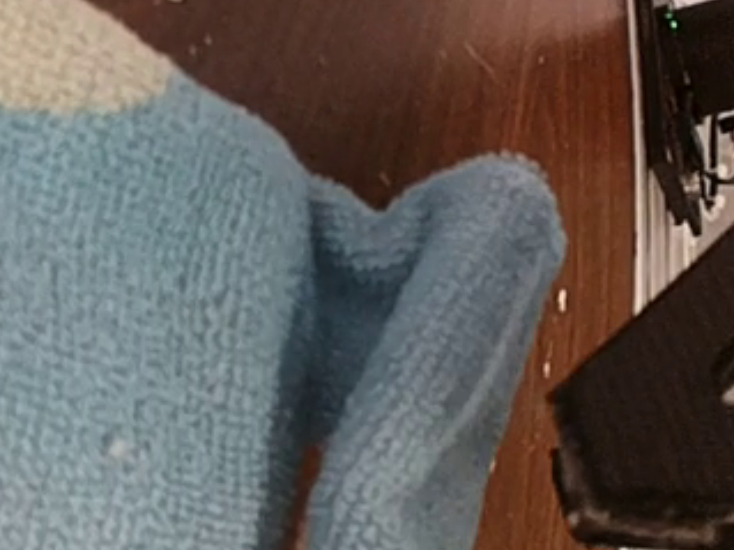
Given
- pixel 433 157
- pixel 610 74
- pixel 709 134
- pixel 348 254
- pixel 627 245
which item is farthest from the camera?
pixel 709 134

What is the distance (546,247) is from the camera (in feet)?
0.316

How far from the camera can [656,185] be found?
0.346 m

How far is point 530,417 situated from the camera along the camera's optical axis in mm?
179

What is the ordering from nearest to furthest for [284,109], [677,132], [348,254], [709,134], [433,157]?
[348,254]
[284,109]
[433,157]
[677,132]
[709,134]

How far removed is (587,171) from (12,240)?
218 mm

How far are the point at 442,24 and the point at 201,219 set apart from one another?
11.7 cm

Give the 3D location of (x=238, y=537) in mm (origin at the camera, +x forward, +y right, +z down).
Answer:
(78, -14, 28)

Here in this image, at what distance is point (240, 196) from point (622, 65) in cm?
29.2

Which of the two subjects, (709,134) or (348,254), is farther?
(709,134)

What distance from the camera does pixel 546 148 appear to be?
0.220 meters

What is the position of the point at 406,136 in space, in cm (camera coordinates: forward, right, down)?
(15.3, 0.8, -2.7)

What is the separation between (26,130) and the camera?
0.065 m

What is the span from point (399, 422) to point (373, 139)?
0.242ft

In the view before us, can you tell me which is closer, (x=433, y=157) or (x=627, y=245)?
(x=433, y=157)

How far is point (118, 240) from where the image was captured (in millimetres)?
72

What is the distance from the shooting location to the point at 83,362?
0.219 ft

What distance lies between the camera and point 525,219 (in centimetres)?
9.4

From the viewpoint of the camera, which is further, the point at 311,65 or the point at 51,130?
the point at 311,65

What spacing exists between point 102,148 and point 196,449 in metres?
0.032

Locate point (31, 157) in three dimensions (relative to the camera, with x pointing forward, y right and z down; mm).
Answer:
(65, -30, -11)

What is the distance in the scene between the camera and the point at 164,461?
2.84 inches

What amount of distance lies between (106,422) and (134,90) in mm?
34
